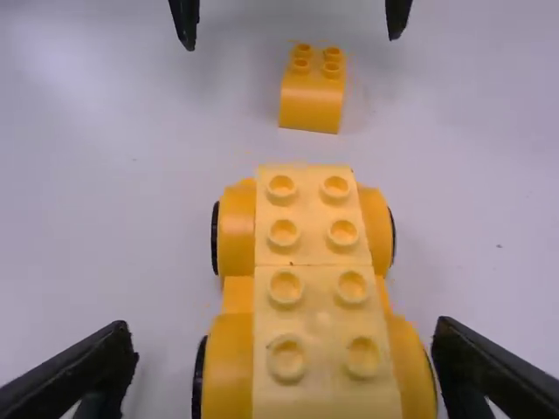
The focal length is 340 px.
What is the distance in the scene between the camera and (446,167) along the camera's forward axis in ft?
0.560

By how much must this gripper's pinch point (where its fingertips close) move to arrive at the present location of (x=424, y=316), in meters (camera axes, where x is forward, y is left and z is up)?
(0.029, -0.052, -0.003)

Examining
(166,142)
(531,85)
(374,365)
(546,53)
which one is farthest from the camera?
(546,53)

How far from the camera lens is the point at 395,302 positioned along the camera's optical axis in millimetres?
127

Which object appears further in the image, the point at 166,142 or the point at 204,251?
the point at 166,142

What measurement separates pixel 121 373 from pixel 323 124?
140 mm

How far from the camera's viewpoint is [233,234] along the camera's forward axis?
10.1 cm

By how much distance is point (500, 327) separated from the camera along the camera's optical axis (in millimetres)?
122

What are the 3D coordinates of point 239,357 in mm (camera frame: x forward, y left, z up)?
(78, 9, -33)

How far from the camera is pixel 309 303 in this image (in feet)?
0.268

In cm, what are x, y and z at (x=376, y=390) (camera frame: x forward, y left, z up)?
(7.1, -2.0, -3.7)

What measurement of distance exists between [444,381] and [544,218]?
109 mm

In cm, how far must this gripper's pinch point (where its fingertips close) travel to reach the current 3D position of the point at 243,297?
1.6

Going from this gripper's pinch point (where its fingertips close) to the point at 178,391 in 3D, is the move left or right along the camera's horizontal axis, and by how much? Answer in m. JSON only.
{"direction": "left", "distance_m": 0.033}

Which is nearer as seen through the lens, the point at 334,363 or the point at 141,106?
the point at 334,363

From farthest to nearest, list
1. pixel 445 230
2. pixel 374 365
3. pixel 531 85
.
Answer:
pixel 531 85 → pixel 445 230 → pixel 374 365

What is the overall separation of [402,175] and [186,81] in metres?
0.136

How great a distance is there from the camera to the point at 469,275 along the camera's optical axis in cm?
13.5

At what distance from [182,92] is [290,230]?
141 millimetres

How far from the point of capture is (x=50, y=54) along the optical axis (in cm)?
21.7

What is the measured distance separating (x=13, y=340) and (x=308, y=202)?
0.108 meters

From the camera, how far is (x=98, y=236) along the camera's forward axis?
0.453ft

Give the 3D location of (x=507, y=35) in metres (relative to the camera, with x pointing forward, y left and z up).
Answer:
(0.260, -0.174, 0.137)

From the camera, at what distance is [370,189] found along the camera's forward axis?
11.6cm

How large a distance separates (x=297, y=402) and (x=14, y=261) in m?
0.124

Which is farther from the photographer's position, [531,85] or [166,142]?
[531,85]

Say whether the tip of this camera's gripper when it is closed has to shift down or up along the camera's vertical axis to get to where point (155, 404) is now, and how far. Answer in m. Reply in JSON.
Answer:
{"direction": "down", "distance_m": 0.024}
